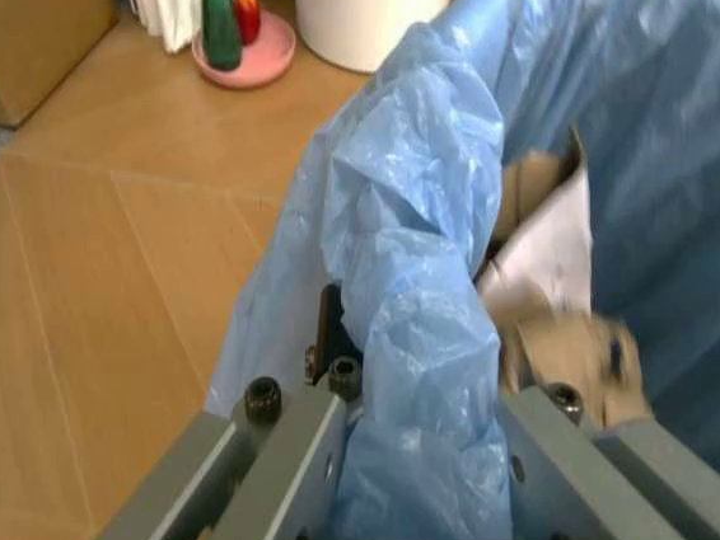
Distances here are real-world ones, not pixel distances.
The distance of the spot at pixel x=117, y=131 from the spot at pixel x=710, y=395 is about 830 mm.
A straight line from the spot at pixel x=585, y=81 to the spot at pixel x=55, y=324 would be 616 mm long.
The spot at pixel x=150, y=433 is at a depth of 470 mm.
